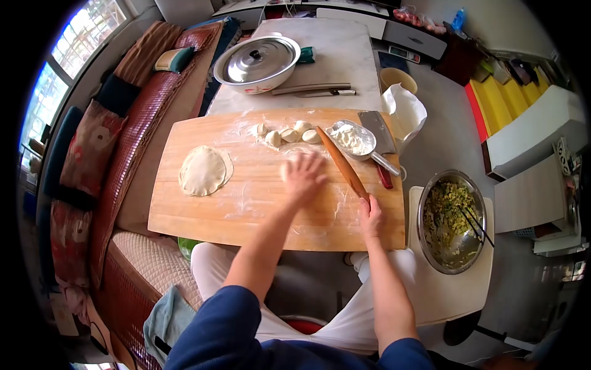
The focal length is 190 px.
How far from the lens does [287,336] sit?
39.7 centimetres

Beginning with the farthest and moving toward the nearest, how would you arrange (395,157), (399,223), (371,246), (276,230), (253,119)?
(253,119), (395,157), (399,223), (371,246), (276,230)

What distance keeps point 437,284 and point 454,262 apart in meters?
0.10

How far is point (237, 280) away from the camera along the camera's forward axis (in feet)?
0.96

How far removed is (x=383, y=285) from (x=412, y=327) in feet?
0.43

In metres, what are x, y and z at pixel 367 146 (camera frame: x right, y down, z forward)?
(0.201, -0.154, 0.584)

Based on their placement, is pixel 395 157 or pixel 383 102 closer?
pixel 395 157

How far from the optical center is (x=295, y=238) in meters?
0.54

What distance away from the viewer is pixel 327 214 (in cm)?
53.9

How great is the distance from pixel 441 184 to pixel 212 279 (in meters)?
0.78

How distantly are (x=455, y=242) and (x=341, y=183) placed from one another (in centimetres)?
49.9

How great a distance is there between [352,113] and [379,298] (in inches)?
23.44

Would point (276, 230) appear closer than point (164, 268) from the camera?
Yes

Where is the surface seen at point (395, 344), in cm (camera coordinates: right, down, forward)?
(15.5, 26.2, 22.2)

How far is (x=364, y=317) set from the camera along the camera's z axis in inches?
16.28

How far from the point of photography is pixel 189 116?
38.35 inches

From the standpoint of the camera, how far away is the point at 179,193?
58.5 cm

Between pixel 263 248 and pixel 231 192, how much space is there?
298 mm

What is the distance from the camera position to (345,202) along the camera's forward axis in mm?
551

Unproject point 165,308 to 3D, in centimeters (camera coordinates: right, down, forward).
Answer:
(-55.4, 45.3, 48.8)

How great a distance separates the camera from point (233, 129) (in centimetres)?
64.6

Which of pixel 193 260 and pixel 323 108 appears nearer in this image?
pixel 193 260

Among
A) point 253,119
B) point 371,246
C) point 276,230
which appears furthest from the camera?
point 253,119
